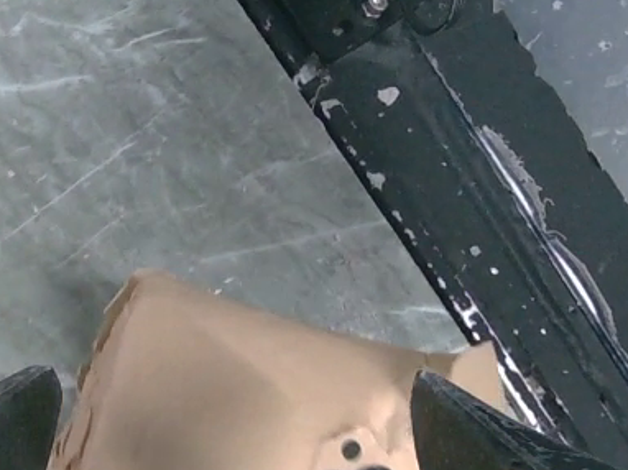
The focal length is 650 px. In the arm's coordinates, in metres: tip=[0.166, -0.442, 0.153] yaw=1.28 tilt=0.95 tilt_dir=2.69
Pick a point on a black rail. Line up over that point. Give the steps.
Black rail: pixel (508, 193)
Going straight down, the gripper lands at: (235, 384)
Offset right in the image ≈ 0.157 m
Offset up in the image ≈ 0.090 m
Image right, in the arm's axes = (cos(yaw), sin(yaw)) = (cos(1.28), sin(1.28)) = (0.287, 0.958)
Image up, in the arm's axes = (-sin(yaw), cos(yaw)) = (-0.958, 0.287)
Move = offset right * image right + offset up * image up = 0.157 * (0.287, 0.958) + 0.090 * (-0.958, 0.287) = (-0.041, 0.176) m
New position = tip + move = (0.166, -0.442) + (-0.041, 0.176) = (0.125, -0.266) m
Length of the move = sqrt((-0.041)^2 + 0.176^2) = 0.181 m
Lined up before moving (within 0.02 m)? 0.181 >= 0.02, so no
